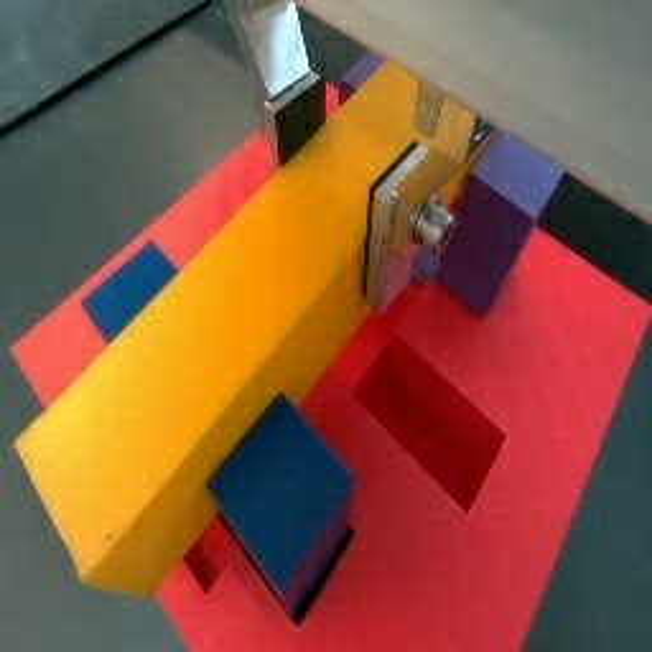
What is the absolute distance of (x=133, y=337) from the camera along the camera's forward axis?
0.350 ft

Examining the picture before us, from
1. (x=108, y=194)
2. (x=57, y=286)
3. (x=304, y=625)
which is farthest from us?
(x=108, y=194)

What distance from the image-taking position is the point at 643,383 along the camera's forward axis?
244mm

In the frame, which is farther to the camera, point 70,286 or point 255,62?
point 70,286

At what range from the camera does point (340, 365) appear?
20.1 cm

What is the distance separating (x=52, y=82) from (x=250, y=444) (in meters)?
0.381

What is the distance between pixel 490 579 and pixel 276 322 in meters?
0.113

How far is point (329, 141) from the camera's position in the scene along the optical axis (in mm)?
137

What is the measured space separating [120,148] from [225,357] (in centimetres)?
29.5

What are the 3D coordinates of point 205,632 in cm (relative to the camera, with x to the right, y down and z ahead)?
(-4.1, 8.3, 14.1)

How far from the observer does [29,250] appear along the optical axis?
0.944ft

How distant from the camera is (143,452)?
95mm

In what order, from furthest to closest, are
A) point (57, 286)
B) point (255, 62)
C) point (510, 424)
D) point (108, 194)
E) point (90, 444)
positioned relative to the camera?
point (108, 194), point (57, 286), point (510, 424), point (255, 62), point (90, 444)

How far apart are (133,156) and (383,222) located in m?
0.292

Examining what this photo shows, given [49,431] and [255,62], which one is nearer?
[49,431]

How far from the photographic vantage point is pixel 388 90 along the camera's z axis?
0.148 metres

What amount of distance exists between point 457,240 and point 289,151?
3.60 inches

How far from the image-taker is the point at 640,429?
23.2cm

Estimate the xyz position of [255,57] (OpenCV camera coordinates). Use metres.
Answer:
(-0.019, -0.060, 0.118)

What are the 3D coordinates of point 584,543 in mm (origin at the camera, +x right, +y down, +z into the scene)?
(139, 86, 206)

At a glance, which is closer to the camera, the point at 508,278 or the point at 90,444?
the point at 90,444

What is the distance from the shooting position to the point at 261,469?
0.112 meters

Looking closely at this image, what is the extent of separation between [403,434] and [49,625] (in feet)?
0.622
